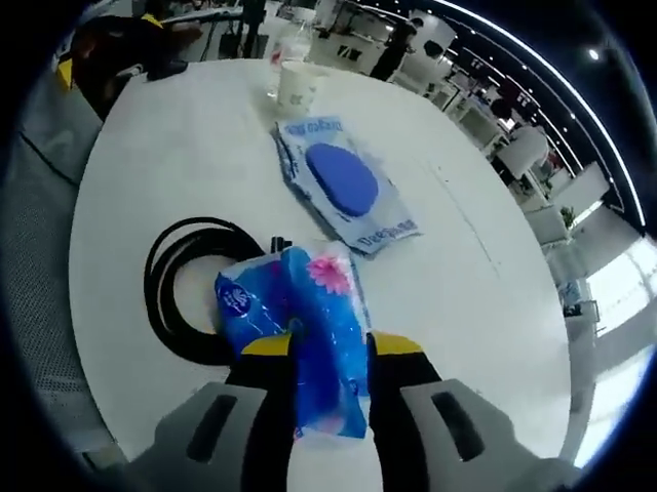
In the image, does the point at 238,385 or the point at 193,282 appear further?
the point at 193,282

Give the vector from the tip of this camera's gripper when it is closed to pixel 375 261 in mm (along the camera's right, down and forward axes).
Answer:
(34, -35, 94)

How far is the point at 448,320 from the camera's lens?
22.2cm

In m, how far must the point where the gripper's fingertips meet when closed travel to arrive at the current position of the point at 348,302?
0.02

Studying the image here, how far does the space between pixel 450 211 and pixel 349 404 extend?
1.105 ft

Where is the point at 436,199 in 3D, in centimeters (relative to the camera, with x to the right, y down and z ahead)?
(17.9, -7.3, 33.5)

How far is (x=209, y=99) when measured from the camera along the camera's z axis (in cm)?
25.8

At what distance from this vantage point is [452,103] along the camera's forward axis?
2540mm

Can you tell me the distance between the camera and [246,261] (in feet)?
0.42

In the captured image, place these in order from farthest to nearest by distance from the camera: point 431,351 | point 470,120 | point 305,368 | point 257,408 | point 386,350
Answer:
point 470,120 → point 431,351 → point 305,368 → point 386,350 → point 257,408

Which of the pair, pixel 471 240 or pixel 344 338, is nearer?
pixel 344 338

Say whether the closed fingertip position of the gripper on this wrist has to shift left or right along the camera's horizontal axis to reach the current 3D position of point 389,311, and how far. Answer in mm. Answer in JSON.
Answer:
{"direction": "right", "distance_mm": 45}

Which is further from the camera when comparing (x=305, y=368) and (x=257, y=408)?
(x=305, y=368)

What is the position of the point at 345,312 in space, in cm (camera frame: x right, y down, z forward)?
(0.8, 4.2, 12.5)

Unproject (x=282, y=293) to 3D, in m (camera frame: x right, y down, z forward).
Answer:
(-0.029, 0.031, 0.126)

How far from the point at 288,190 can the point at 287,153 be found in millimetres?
54

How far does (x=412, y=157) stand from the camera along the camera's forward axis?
37.5 cm

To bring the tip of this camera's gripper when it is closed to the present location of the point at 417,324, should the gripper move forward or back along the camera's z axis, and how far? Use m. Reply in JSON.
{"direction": "forward", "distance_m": 0.076}

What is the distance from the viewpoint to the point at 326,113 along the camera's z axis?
0.35 m

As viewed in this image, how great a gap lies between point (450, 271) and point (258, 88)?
450 mm

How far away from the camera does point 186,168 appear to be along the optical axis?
188 millimetres

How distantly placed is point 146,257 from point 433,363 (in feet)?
0.97

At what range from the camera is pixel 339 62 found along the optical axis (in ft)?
10.28

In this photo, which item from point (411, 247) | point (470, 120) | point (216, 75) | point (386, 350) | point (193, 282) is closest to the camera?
point (386, 350)

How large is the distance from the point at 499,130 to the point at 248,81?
2.33 metres

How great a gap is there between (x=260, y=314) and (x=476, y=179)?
0.62 m

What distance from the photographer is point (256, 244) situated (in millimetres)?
168
